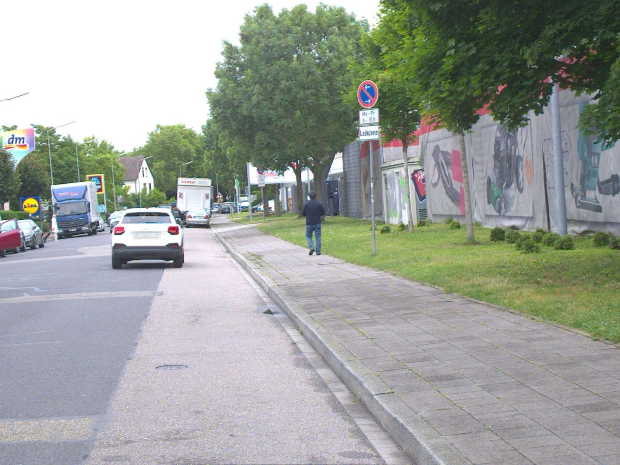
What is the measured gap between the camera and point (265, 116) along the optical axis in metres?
60.0

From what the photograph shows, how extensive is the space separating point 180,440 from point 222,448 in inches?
16.4

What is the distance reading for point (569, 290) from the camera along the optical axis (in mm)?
16098

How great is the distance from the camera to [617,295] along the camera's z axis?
15098mm

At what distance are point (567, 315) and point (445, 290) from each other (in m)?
5.11

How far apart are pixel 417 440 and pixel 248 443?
114 cm

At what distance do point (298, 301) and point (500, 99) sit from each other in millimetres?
4286

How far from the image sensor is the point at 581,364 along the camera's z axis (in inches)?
404

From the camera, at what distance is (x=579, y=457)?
279 inches

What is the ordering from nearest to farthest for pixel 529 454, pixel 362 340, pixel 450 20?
pixel 529 454
pixel 362 340
pixel 450 20

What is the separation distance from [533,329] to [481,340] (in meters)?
0.94

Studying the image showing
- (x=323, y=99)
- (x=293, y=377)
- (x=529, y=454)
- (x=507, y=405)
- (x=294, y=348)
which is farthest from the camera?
(x=323, y=99)

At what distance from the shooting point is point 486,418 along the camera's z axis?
8438 mm

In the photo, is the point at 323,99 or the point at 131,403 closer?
the point at 131,403

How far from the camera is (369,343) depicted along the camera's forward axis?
42.6 feet

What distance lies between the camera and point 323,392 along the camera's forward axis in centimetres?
1094

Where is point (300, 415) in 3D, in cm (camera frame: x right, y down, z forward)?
(-7, 133, 968)

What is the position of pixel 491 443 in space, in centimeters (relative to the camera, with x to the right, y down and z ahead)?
(104, 120, 767)

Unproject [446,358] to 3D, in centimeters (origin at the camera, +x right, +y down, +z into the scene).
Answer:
(116, 106, 1131)

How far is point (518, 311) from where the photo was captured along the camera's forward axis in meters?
14.7

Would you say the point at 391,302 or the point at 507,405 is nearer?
the point at 507,405

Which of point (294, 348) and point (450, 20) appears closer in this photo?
point (294, 348)

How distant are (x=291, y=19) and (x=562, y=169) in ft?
103
